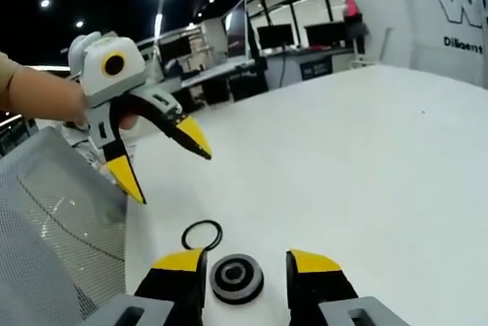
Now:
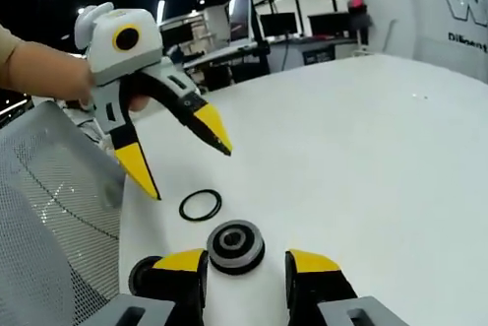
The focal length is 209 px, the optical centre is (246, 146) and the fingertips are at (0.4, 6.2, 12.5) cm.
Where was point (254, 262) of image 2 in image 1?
[254, 294]
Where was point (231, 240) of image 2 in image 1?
[232, 274]
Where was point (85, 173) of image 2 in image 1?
[82, 194]
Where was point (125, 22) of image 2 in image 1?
[112, 50]
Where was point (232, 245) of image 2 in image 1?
[233, 279]
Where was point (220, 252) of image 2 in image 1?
[222, 285]
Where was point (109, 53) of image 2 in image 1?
[99, 78]
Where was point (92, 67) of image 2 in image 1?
[86, 91]
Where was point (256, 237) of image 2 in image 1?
[255, 271]
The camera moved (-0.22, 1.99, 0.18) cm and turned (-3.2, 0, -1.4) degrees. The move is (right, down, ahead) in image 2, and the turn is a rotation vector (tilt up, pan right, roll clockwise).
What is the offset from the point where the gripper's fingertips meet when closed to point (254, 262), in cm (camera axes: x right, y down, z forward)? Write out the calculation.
Same point in image 1: (254, 294)
Lens distortion: too large to triangulate
Depth ≈ 13.0 cm
Right of the camera ≈ 0.6 cm
Down from the camera ≈ 8.1 cm
Offset = (right, down, depth) - fingertips = (0.6, 8.1, 13.0) - (0.4, 6.2, 12.5) = (0.2, 1.9, 0.5) cm
Would the fingertips close on that exact spot? no
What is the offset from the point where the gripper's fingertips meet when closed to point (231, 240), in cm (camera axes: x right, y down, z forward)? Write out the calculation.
Same point in image 1: (232, 274)
Lens distortion: too large to triangulate
Depth ≈ 14.0 cm
Right of the camera ≈ -1.1 cm
Down from the camera ≈ 6.8 cm
Offset = (right, down, depth) - fingertips = (-1.1, 6.8, 14.0) - (0.4, 6.2, 12.5) = (-1.5, 0.6, 1.5) cm
Would the fingertips close on that exact spot? maybe
